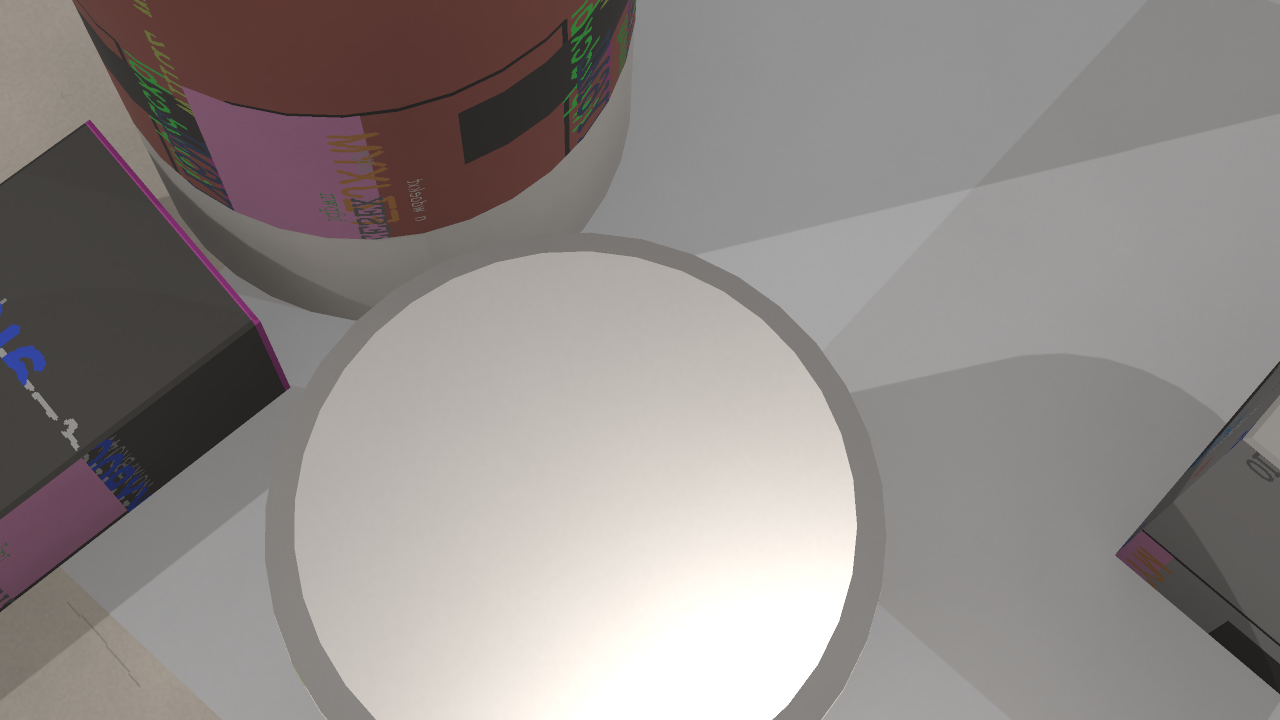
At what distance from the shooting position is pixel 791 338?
25.2cm

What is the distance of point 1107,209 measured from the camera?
37.6 cm

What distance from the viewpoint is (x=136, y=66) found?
290 mm

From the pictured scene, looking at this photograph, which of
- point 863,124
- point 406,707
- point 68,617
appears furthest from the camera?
point 863,124

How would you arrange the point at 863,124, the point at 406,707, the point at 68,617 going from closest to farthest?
the point at 406,707
the point at 68,617
the point at 863,124

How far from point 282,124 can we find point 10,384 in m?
0.07

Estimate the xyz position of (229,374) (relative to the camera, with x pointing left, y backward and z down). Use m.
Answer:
(0.066, -0.336, 0.002)

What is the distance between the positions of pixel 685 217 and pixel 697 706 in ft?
0.50

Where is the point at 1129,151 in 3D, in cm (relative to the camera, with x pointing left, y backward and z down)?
(-9.0, -38.0, -3.8)

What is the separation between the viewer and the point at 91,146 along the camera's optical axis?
0.34 meters

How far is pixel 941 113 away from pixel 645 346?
14.9 cm

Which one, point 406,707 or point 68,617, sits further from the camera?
point 68,617

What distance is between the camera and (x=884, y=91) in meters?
0.38

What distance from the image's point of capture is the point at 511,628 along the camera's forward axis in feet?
0.78

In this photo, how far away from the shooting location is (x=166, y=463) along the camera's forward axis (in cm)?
34.8

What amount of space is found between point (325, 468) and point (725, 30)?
168 mm

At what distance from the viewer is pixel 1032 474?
36.0 cm

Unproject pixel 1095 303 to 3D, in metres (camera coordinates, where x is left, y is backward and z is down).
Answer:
(-0.081, -0.370, -0.010)

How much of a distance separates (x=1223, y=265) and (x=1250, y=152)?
0.02 meters

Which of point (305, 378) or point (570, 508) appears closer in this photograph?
point (570, 508)

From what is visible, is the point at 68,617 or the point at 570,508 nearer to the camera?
the point at 570,508

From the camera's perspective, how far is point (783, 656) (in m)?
0.24

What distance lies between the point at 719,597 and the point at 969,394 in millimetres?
135
